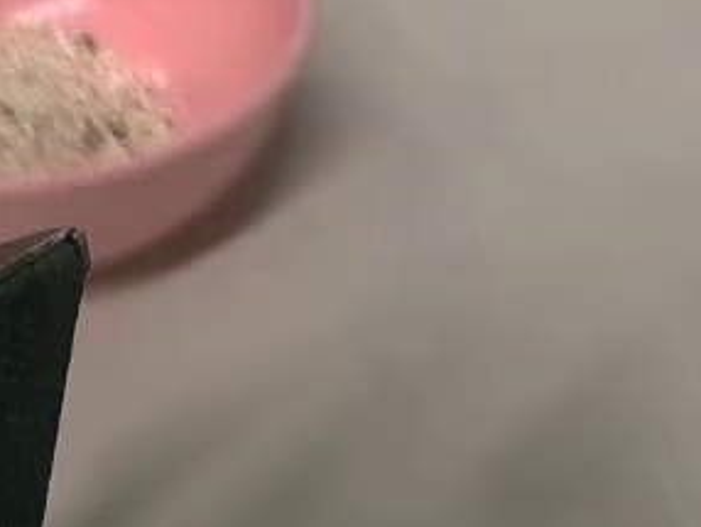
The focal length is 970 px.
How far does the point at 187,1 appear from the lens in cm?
24.5

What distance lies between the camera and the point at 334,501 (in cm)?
18.8

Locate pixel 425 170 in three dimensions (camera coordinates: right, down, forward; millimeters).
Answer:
(19, -25, 255)

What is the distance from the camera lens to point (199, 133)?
6.98 inches

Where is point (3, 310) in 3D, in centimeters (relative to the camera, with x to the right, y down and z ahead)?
(-2.9, 0.4, 8.0)

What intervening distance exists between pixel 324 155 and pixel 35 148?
0.073 m

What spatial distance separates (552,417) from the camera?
207mm

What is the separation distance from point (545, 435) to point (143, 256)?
0.317 feet

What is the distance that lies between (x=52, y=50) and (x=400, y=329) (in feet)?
0.390

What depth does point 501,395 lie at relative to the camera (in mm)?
210

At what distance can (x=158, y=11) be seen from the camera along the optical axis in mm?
248

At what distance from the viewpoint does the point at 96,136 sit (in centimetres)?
23.7

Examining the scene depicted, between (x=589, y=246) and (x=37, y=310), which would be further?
(x=589, y=246)

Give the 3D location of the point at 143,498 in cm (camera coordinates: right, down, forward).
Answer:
(-3.8, 4.3, 18.2)

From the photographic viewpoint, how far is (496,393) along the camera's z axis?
210 mm

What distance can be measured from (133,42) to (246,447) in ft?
0.381

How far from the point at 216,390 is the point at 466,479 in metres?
0.053

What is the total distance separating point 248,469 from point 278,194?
7.6 cm

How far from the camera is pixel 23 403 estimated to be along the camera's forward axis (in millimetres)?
82
